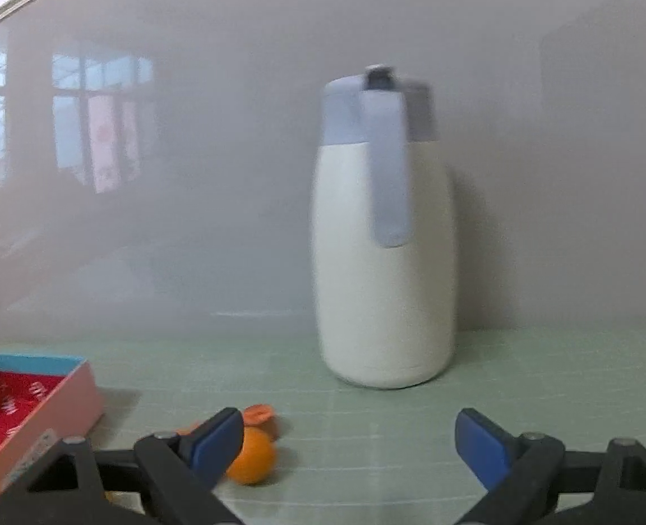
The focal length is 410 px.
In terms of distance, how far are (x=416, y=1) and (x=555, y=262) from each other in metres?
0.33

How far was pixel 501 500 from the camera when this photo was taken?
0.193 feet

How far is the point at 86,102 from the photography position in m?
0.45

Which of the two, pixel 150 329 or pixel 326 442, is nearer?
pixel 326 442

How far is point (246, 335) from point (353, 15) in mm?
383

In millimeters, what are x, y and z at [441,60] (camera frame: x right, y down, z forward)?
(119, -216, 394)

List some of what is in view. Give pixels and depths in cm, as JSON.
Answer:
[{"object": "orange", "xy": [252, 460], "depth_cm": 24.1}, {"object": "jug", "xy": [386, 266], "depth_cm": 32.0}]

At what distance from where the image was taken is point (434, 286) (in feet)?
1.09

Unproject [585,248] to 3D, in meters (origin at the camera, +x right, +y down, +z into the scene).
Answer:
(0.302, -0.025, 0.418)

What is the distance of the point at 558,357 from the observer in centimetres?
36.7

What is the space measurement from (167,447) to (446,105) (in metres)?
0.42

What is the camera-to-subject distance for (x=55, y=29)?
430 mm

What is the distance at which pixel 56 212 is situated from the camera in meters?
0.50

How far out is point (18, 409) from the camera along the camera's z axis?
0.34 m

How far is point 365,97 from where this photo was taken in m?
0.27

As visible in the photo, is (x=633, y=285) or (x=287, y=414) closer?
(x=287, y=414)

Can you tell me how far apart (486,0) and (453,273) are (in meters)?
0.31
